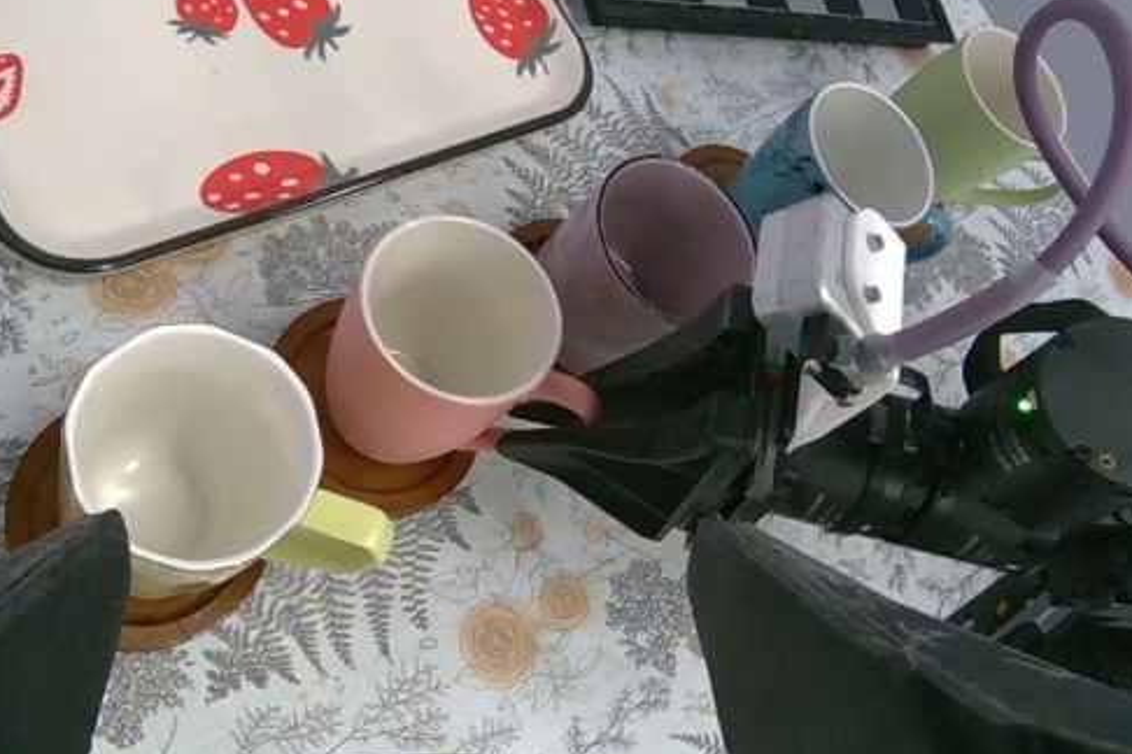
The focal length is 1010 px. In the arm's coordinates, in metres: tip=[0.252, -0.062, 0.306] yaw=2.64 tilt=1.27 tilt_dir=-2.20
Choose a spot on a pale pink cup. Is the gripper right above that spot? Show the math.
Pale pink cup: pixel (450, 322)
Going straight down, the gripper lands at: (157, 711)
Gap right in the image ≈ 0.102 m
Gap up in the image ≈ 0.163 m
Image right, in the arm's axes = (cos(yaw), sin(yaw)) = (cos(2.64), sin(2.64)) = (-0.877, 0.481)
Image up, in the arm's axes = (-sin(yaw), cos(yaw)) = (-0.481, -0.877)
Move = gap right · image right + gap up · image up = 0.102 · (-0.877, 0.481) + 0.163 · (-0.481, -0.877) = (-0.168, -0.094) m
New position = tip + move = (0.252, -0.062) + (-0.168, -0.094) = (0.084, -0.156) m
Length of the move = √((-0.168)² + (-0.094)²) = 0.193 m
Lined up (within 0.02 m)? 0.193 ≥ 0.02, so no
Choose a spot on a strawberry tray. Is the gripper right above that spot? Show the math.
Strawberry tray: pixel (217, 31)
Going straight down, the gripper lands at: (157, 711)
Gap right in the image ≈ -0.003 m
Gap up in the image ≈ 0.337 m
Image right, in the arm's axes = (cos(yaw), sin(yaw)) = (cos(2.64), sin(2.64)) = (-0.877, 0.481)
Image up, in the arm's axes = (-sin(yaw), cos(yaw)) = (-0.481, -0.877)
Move = gap right · image right + gap up · image up = -0.003 · (-0.877, 0.481) + 0.337 · (-0.481, -0.877) = (-0.159, -0.297) m
New position = tip + move = (0.252, -0.062) + (-0.159, -0.297) = (0.093, -0.359) m
Length of the move = √((-0.159)² + (-0.297)²) = 0.337 m
Lined up (within 0.02 m)? 0.337 ≥ 0.02, so no
